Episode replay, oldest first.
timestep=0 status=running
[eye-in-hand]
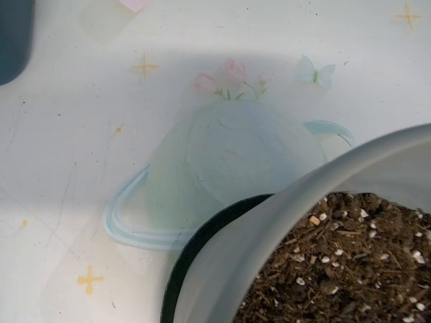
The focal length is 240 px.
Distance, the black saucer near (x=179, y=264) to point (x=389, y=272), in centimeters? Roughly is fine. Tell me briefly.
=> They're about 15 cm apart.
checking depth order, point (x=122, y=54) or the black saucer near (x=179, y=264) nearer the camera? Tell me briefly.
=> The closer one is the black saucer near (x=179, y=264).
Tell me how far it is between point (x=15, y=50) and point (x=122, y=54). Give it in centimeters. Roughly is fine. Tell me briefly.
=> 10 cm or so.
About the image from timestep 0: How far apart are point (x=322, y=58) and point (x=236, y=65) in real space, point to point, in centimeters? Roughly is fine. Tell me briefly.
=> I'd say 11 cm.
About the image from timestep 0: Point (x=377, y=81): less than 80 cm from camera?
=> yes
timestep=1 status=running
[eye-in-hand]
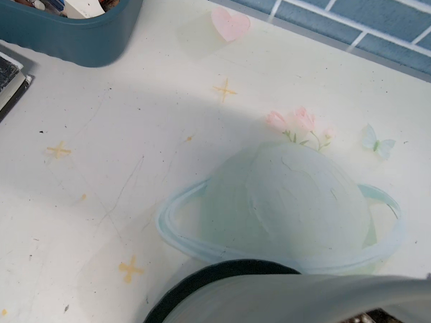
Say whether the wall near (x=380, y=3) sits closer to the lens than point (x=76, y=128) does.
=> no
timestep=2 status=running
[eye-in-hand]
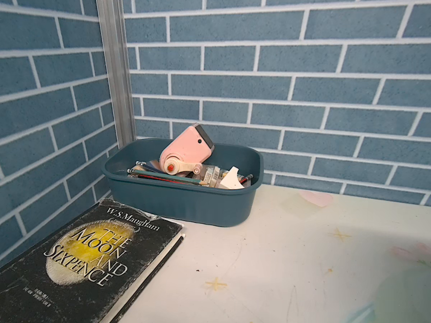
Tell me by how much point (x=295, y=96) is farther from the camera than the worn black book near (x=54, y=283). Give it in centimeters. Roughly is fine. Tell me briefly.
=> Point (x=295, y=96) is farther by 24 cm.
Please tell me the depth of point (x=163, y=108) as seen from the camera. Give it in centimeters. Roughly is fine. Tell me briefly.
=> Somewhere near 50 cm.
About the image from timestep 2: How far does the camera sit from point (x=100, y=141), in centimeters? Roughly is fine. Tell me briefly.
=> Roughly 44 cm.
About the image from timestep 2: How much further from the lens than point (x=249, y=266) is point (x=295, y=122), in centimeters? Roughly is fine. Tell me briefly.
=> Depth difference is 18 cm.
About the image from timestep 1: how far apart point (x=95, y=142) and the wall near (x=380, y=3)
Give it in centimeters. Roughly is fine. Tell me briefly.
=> The distance is about 37 cm.
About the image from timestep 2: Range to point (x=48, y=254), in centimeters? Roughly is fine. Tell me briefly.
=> Close to 25 cm.
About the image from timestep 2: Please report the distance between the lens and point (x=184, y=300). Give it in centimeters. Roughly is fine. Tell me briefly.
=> Depth: 23 cm.
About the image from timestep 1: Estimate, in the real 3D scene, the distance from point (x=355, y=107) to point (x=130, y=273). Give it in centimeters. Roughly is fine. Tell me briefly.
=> Straight line: 33 cm.
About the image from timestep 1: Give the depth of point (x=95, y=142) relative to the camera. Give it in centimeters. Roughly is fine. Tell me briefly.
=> The depth is 24 cm.
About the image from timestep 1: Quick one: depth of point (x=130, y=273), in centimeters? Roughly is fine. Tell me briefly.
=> Somewhere near 21 cm.
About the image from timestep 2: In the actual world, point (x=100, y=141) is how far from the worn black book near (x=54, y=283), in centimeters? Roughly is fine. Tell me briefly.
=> approx 28 cm
